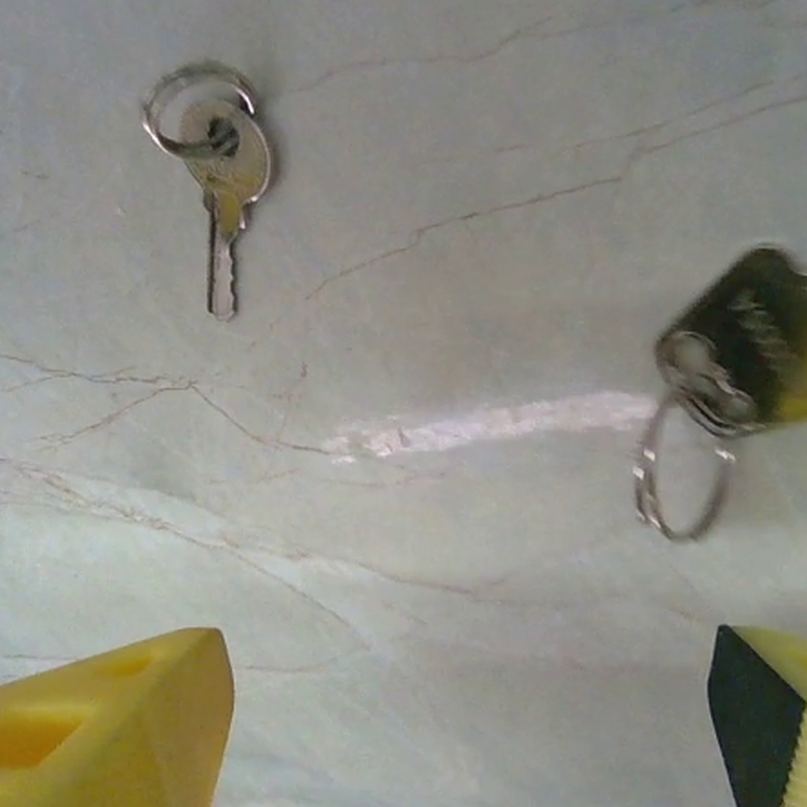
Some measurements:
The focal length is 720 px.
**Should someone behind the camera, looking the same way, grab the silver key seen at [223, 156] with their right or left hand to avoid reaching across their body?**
left

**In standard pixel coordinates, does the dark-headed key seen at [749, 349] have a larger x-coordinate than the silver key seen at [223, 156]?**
yes

